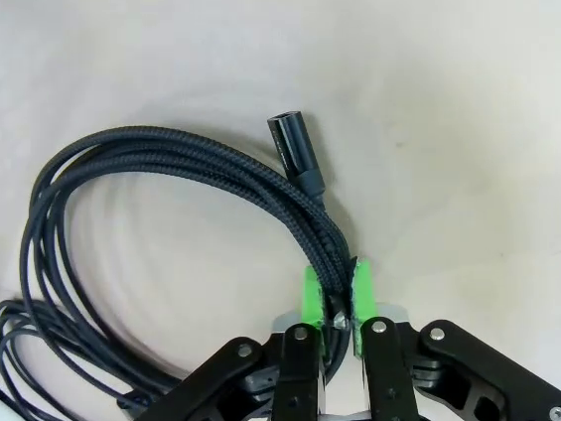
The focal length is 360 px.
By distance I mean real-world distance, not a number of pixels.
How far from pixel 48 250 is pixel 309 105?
15.2 centimetres

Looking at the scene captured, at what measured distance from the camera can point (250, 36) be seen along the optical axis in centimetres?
12.4

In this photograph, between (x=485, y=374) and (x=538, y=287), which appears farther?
(x=538, y=287)

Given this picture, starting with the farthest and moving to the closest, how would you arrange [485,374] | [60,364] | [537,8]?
1. [60,364]
2. [537,8]
3. [485,374]

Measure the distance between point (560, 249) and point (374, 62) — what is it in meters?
0.131

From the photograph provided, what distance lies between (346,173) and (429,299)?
76 mm

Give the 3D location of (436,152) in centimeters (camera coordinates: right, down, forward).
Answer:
(6.2, -2.3, 13.3)

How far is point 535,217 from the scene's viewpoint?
13.7 centimetres

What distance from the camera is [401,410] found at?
71 mm

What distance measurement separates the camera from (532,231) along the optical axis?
0.140 m

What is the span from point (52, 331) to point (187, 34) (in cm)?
19.2

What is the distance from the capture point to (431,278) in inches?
6.08

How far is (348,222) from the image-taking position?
0.149 m

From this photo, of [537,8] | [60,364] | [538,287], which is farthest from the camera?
[60,364]

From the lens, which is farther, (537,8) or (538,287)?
(538,287)

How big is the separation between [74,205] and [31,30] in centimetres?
9.2

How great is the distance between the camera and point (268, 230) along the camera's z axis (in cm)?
15.4

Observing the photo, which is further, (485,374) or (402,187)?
(402,187)

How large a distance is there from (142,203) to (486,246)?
158 mm

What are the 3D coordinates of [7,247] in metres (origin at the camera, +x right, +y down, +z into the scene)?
(-0.174, 0.024, 0.182)

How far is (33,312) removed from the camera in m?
0.180

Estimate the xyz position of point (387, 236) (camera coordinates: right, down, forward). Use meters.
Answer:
(0.046, 0.011, 0.149)

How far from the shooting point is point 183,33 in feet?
0.412
